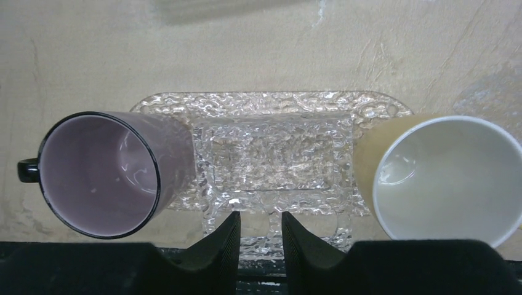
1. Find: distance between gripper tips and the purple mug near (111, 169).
about 17.5 centimeters
